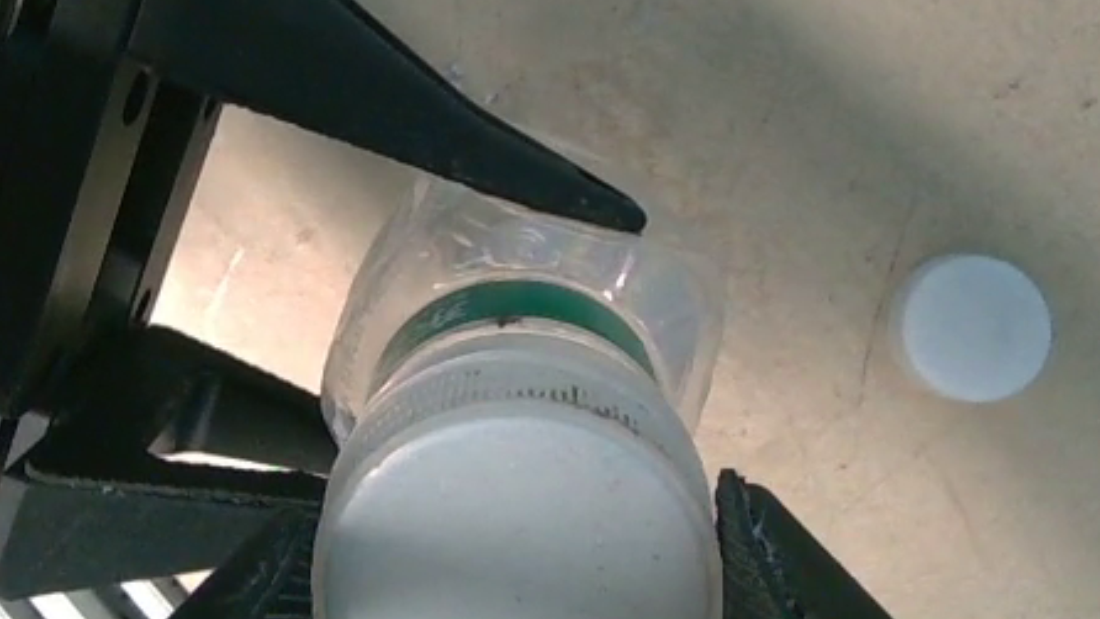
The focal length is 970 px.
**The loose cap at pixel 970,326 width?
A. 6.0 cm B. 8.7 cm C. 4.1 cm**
C. 4.1 cm

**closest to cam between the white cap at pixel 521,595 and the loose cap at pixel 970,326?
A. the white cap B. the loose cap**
A. the white cap

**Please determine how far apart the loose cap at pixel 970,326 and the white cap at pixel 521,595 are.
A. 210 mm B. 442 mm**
A. 210 mm

